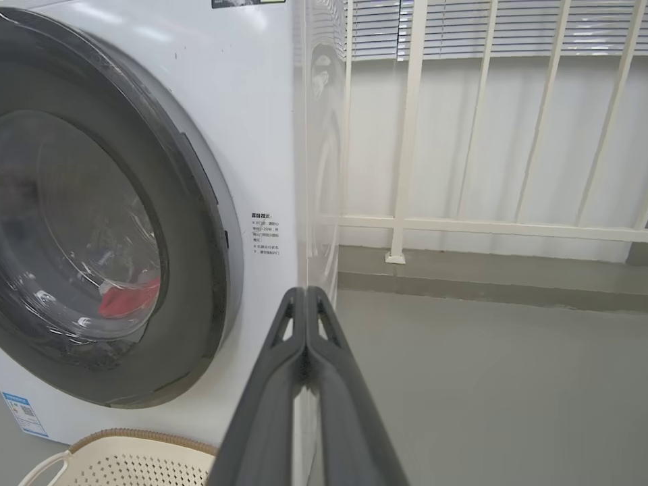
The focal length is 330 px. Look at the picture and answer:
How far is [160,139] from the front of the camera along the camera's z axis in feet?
0.927

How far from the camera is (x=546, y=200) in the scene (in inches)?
50.63

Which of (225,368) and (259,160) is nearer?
(259,160)

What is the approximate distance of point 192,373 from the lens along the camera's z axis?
37.3 cm

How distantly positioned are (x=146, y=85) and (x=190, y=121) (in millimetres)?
48

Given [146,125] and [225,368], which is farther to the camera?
[225,368]

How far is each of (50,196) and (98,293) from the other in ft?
0.557

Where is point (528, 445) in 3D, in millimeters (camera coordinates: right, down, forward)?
(413, 409, 658)

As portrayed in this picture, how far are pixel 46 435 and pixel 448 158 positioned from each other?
144.5cm

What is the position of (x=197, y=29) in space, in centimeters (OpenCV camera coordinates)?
(-11.4, -19.2, 30.0)

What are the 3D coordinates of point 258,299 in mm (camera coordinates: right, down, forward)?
(-79, 68, 386)

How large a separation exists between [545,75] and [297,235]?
1.177 metres

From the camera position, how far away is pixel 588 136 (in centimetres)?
120.7

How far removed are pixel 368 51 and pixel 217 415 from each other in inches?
49.09

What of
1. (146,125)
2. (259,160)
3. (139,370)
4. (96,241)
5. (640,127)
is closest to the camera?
(146,125)

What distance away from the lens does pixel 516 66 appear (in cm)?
119.1

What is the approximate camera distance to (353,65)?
121.7cm

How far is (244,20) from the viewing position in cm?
29.3

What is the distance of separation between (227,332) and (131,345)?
5.99 inches

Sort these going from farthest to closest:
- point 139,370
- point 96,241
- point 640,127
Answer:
point 640,127 → point 96,241 → point 139,370

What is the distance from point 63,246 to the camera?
1.656 ft

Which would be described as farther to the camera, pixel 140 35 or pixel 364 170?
pixel 364 170

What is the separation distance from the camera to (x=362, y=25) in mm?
1208
